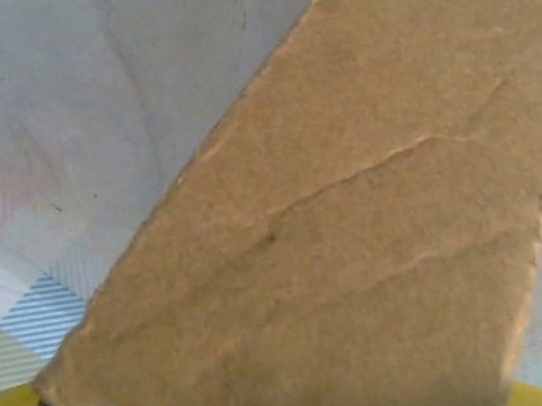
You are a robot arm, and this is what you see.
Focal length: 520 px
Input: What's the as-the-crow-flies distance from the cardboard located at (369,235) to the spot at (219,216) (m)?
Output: Approximately 0.019 metres.
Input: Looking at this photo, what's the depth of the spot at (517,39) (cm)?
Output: Approximately 8.5 centimetres.
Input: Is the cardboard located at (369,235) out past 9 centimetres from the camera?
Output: No.
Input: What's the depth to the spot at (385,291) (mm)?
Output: Approximately 63 millimetres.
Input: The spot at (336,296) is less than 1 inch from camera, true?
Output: No.
